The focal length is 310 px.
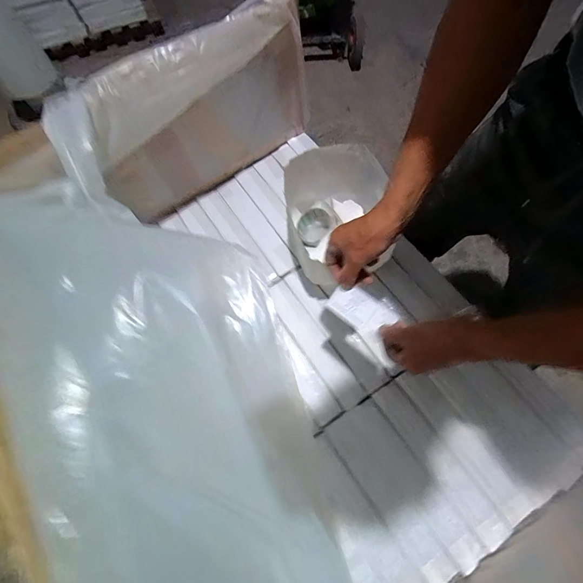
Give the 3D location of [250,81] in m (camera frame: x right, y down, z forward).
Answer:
(-0.086, -0.436, 0.646)

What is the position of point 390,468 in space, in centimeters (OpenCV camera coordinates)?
(18.8, 33.5, 58.8)

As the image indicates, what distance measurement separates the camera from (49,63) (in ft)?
6.160

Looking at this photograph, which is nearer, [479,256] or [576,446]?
[576,446]

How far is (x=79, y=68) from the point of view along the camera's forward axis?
1.987 metres

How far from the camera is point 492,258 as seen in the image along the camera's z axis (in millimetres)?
1244

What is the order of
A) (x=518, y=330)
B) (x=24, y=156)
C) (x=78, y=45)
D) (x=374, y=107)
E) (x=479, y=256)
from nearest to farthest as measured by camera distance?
(x=518, y=330)
(x=24, y=156)
(x=479, y=256)
(x=374, y=107)
(x=78, y=45)

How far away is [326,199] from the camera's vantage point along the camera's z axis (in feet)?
2.421

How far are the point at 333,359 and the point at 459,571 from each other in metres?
0.414

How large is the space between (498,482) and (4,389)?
2.620 ft

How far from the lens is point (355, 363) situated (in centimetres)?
65.5

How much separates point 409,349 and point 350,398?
1.014 feet

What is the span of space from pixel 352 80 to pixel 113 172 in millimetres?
1526

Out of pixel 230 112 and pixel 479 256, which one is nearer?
pixel 230 112

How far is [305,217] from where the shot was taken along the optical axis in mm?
723

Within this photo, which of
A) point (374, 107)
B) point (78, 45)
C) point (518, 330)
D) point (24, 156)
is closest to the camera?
point (518, 330)

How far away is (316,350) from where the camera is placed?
2.176 feet

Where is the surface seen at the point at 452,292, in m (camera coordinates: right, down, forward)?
(0.360, 0.003, 0.691)

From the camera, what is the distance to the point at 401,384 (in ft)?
2.105

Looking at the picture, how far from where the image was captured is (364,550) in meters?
0.549

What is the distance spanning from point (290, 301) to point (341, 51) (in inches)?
65.54

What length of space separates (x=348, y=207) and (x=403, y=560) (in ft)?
2.323

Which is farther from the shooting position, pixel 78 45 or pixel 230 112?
pixel 78 45
